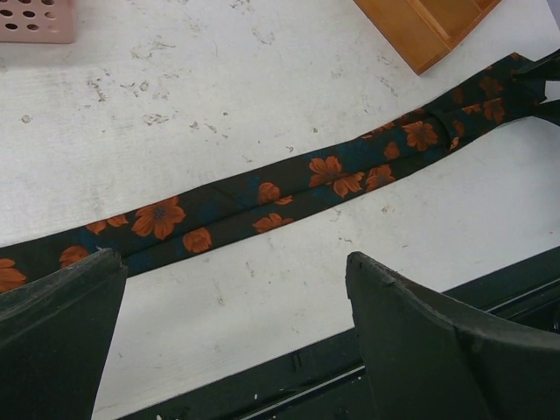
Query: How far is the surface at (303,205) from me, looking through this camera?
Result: 36.1 centimeters.
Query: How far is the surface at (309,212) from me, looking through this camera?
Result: 36.3 centimeters.
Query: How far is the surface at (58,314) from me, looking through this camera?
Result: 9.3 centimeters.
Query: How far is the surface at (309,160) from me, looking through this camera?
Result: 37.4 centimeters.
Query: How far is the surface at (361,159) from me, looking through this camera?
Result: 39.7 centimeters.
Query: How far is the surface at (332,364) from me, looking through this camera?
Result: 34.0 centimeters.
